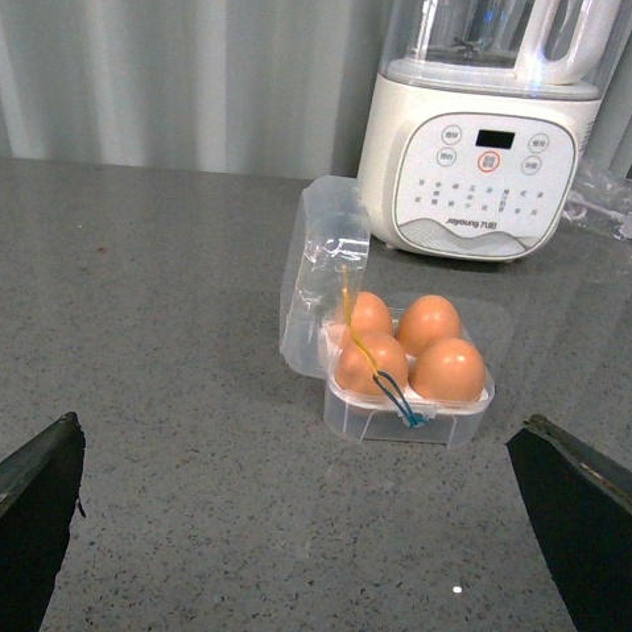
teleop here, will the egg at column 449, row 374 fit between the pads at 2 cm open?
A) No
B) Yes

A

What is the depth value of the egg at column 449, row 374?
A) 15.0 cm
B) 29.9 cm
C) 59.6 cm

B

